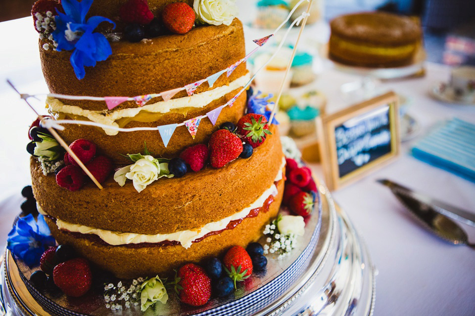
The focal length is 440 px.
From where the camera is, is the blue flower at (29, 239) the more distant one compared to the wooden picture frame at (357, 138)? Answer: no
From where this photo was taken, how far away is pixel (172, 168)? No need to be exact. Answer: Maybe 39 cm.
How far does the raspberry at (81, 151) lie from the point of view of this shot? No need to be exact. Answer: About 38 cm.
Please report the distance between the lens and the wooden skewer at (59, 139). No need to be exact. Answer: About 35 cm from the camera.
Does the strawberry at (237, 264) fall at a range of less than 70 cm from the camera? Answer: yes
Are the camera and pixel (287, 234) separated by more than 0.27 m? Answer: yes
